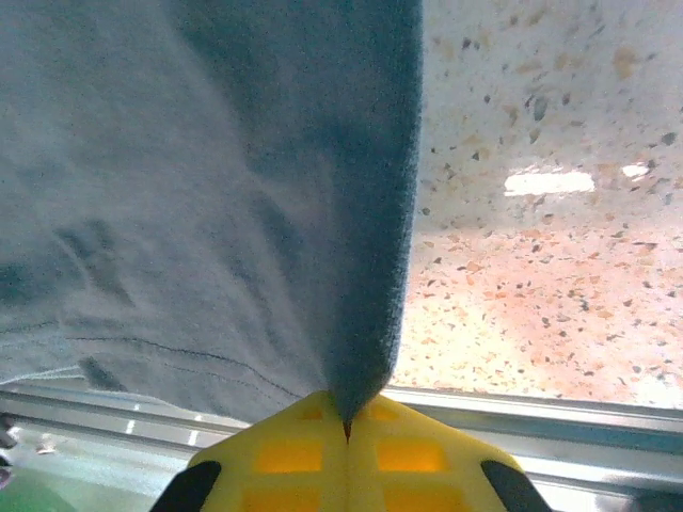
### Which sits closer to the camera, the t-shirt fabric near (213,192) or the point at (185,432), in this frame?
the t-shirt fabric near (213,192)

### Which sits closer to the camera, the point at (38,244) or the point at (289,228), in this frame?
the point at (289,228)

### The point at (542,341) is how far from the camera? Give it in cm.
13.1 centimetres

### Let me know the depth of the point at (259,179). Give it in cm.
11.6 centimetres

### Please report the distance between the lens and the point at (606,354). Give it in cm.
12.7 centimetres

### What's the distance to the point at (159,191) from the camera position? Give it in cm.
13.0 centimetres

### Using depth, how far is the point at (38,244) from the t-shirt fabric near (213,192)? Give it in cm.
8.8 centimetres

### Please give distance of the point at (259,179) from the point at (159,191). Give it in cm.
3.7 centimetres

